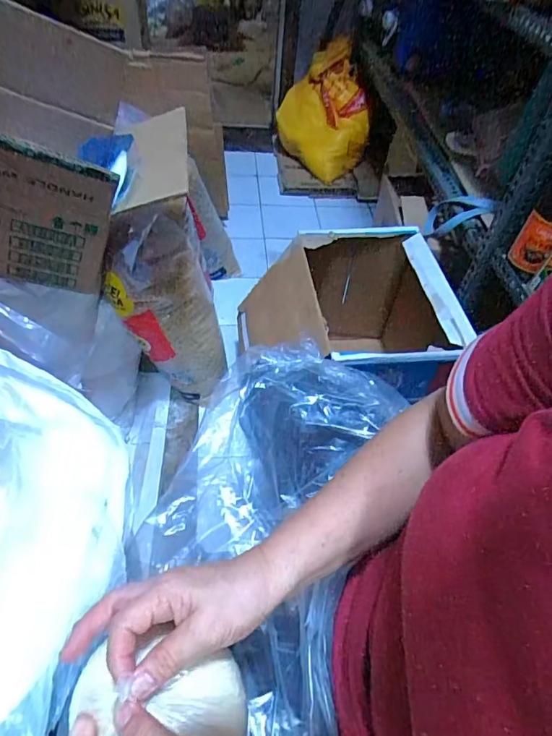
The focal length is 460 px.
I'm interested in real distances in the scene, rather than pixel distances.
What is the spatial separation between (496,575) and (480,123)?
44.93 inches

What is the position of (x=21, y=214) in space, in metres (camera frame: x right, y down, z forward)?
(-0.333, -0.201, 0.604)

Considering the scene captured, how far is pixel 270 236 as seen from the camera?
5.018ft

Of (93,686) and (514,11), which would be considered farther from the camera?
(514,11)

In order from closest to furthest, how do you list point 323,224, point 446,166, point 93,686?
point 93,686, point 446,166, point 323,224

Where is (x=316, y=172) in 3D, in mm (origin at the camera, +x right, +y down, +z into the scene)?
(161, -784, 1851)

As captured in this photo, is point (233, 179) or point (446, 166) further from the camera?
point (233, 179)

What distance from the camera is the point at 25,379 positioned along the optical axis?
16.63 inches

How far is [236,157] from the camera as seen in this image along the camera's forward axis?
6.126 feet

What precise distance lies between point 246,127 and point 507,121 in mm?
1146

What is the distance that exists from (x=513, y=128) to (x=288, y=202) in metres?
0.808

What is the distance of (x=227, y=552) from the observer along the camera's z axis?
1.669 ft

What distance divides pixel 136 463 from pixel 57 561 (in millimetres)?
559

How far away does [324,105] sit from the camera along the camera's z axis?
5.685 feet

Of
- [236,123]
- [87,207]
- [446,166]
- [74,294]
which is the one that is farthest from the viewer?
[236,123]

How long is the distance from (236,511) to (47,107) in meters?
0.669

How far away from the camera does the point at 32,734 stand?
0.331 metres

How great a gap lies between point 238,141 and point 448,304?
4.688 ft

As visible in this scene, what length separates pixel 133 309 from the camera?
2.598 ft

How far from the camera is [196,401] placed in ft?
3.520

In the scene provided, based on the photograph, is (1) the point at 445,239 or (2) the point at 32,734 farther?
(1) the point at 445,239

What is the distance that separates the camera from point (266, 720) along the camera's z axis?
0.378m

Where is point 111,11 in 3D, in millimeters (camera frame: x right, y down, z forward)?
(-456, -988, 1281)
